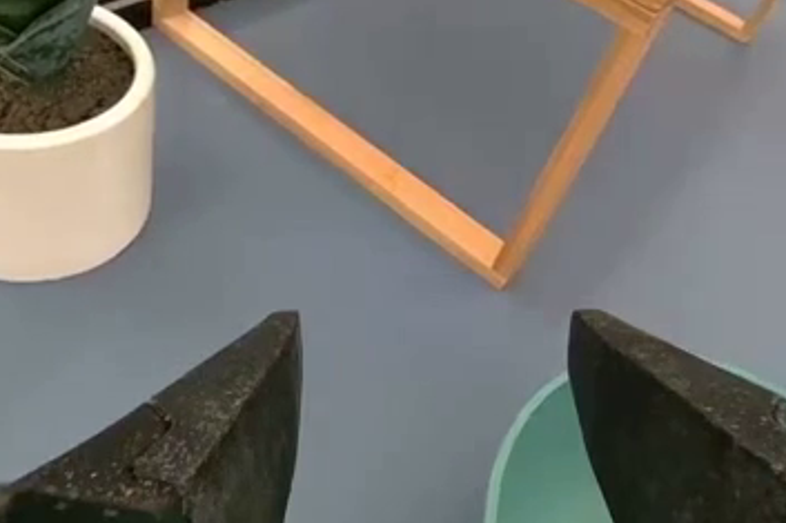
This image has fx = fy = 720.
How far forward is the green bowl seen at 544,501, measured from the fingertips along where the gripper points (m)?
0.098
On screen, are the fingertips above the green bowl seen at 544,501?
Yes
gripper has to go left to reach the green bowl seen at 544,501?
No
